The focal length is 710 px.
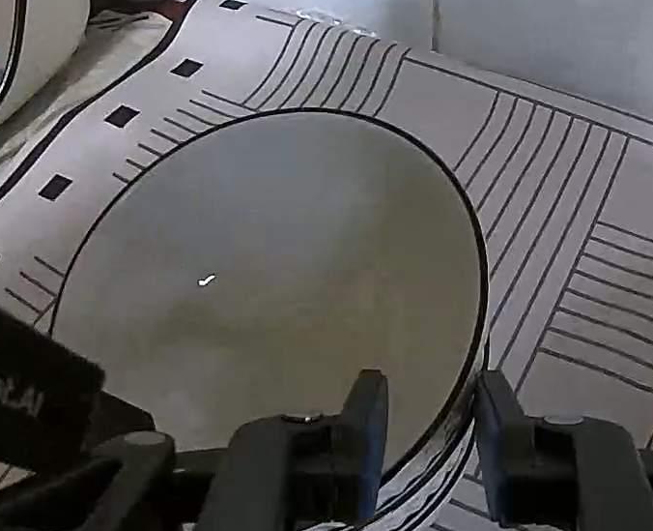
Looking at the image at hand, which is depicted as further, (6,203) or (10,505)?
(6,203)

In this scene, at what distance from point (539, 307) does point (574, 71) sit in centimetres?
15.9

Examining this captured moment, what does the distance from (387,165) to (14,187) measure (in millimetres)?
272

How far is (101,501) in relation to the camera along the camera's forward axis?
0.08 meters

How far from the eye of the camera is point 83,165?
0.37 m

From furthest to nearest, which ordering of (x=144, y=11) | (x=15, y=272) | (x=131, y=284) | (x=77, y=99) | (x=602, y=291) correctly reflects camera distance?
(x=144, y=11) → (x=77, y=99) → (x=15, y=272) → (x=602, y=291) → (x=131, y=284)

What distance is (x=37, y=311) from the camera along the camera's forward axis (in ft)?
1.02

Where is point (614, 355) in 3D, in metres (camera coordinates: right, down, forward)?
(0.112, 0.036, 0.262)

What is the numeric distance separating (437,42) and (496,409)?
0.33 meters

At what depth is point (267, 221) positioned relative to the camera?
183 mm

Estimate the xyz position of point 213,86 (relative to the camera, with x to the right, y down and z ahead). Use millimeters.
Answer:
(-67, -102, 404)

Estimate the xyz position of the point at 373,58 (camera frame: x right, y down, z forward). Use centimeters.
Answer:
(2.5, -11.7, 39.5)

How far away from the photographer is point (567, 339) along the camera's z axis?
270mm

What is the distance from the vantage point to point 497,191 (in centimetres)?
32.6

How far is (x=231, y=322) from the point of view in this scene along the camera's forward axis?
0.600ft

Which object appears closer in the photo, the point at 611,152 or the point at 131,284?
the point at 131,284

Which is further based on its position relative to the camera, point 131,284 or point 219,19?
point 219,19

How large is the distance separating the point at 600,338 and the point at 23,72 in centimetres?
34.1

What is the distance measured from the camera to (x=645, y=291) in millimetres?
280

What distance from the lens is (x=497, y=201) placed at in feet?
1.06

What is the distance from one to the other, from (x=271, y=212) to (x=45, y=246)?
19.8 centimetres

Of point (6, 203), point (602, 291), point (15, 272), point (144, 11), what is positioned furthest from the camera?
point (144, 11)

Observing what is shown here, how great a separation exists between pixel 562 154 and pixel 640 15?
0.277 ft
